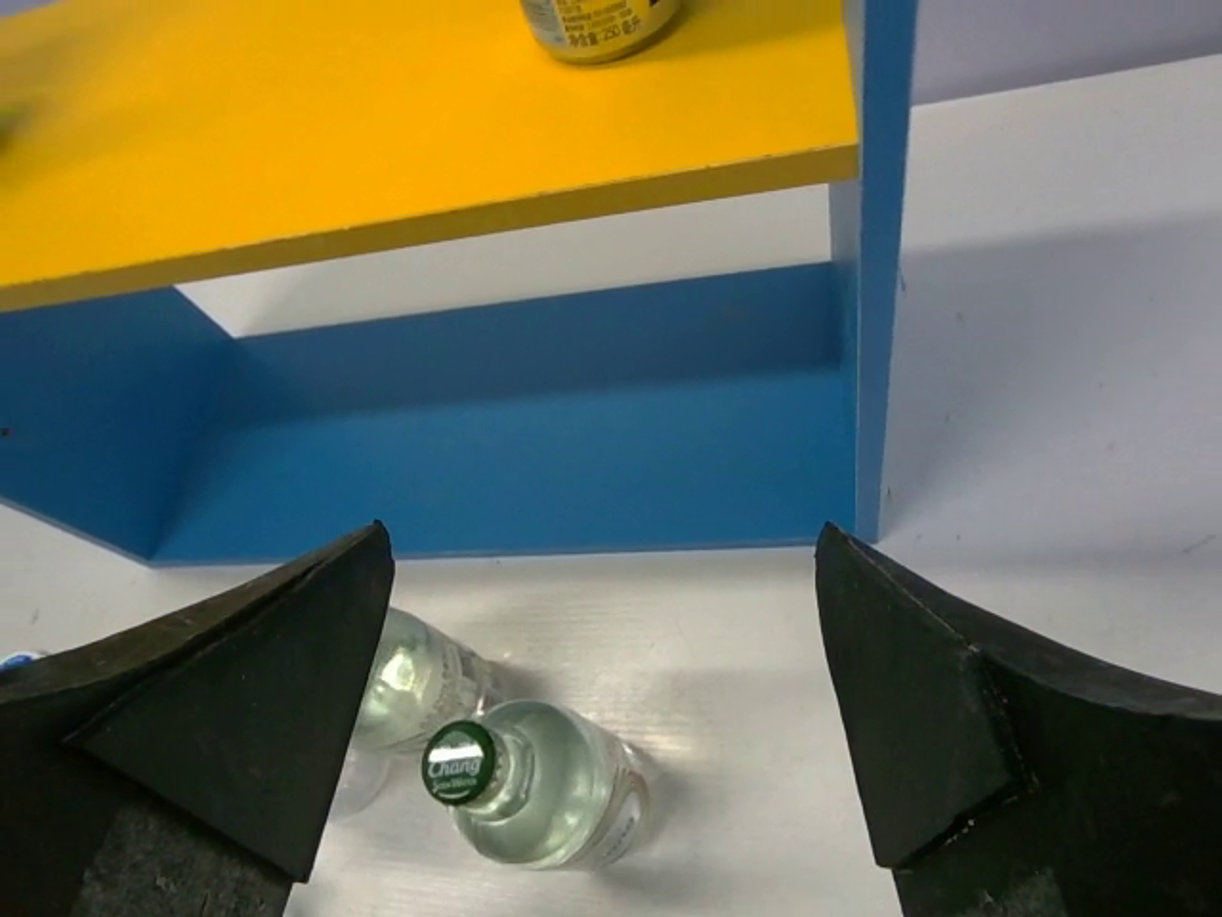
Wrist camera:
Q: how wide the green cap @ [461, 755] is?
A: The width across the green cap @ [461, 755] works out to 2.5 cm.
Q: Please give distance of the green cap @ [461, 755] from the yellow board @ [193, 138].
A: The yellow board @ [193, 138] lies at a distance from the green cap @ [461, 755] of about 24.5 cm.
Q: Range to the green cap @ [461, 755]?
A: The green cap @ [461, 755] lies at roughly 25.0 cm from the camera.
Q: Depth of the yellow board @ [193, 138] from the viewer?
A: The camera sees the yellow board @ [193, 138] at a depth of 27.8 cm.
